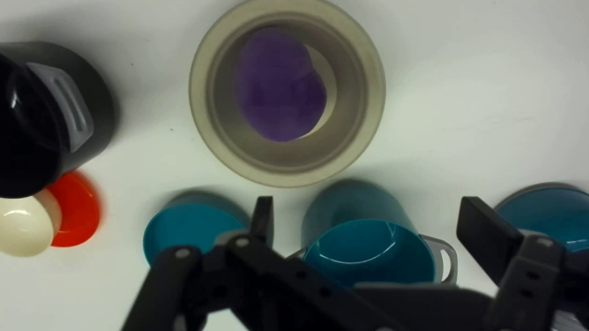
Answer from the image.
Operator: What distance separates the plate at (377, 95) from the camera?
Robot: 263 mm
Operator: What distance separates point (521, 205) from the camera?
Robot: 325 mm
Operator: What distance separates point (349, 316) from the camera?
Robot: 75 mm
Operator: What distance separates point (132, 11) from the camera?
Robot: 282 mm
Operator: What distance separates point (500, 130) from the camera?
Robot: 315 mm
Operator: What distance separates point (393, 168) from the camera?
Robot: 332 mm
